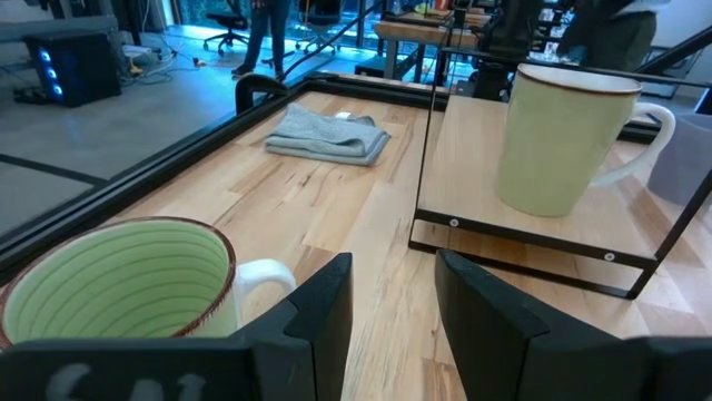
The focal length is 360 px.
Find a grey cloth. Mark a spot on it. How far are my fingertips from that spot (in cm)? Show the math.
Where the fingertips would meet: at (393, 267), depth ≈ 11.0 cm
Grey cloth: at (317, 137), depth ≈ 51.4 cm
Ahead = object depth - fingertip depth = 51.4 - 11.0 = 40.4 cm
Right of the fingertips ≈ -7.0 cm
Down from the fingertips ≈ -11.4 cm
Straight-line distance = √(ahead² + right² + down²) = √(40.4² + (-7.0)² + (-11.4)²) = 42.6 cm
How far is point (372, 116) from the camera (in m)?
0.663
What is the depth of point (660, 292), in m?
0.325
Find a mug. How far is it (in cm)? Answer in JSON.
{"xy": [141, 280], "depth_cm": 19.1}
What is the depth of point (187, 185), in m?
0.417
